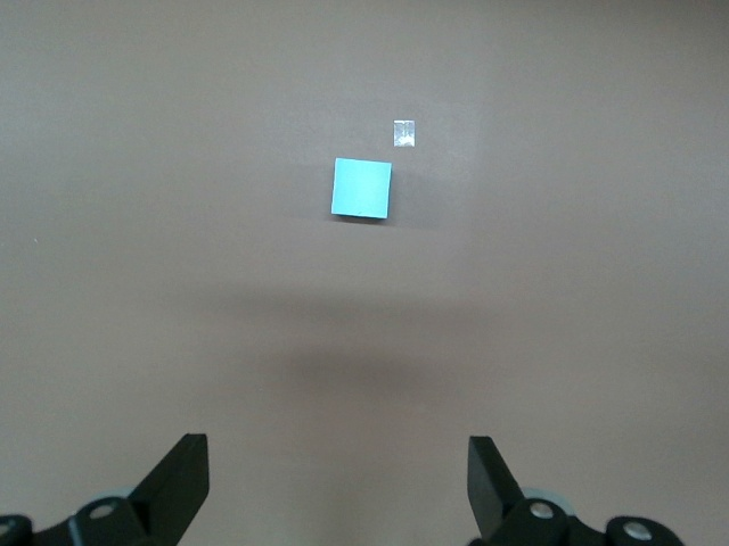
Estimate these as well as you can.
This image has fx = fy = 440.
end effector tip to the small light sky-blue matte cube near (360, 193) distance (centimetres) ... 36.3
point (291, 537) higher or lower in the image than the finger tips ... lower
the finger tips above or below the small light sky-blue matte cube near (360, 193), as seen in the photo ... below
